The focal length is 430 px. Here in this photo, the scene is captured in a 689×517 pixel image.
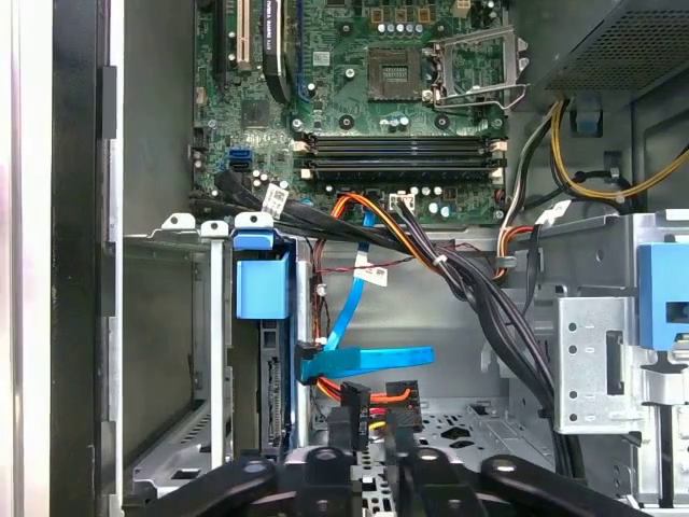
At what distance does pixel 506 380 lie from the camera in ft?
1.142

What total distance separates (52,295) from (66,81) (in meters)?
0.090

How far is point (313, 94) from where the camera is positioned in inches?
13.12

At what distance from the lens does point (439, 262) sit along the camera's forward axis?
0.906 ft

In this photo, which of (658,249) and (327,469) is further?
(658,249)

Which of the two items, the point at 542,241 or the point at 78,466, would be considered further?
the point at 542,241

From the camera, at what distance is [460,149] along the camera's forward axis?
32.7 centimetres

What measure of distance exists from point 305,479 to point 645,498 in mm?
180

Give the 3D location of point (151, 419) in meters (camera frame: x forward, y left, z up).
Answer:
(0.252, 0.113, -0.093)

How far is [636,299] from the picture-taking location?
7.40 inches

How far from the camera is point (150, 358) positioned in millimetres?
260

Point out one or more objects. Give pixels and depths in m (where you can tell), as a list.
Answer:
- slot wall (173, 324): 0.304 m
- flat blue disk wire (371, 359)

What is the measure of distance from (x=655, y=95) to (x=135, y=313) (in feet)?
1.327

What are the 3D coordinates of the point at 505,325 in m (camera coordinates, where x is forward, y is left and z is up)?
(0.237, -0.091, -0.035)

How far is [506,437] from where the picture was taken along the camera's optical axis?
288 millimetres

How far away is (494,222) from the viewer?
13.26 inches

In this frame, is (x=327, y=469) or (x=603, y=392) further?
(x=603, y=392)

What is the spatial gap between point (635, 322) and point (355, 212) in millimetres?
193
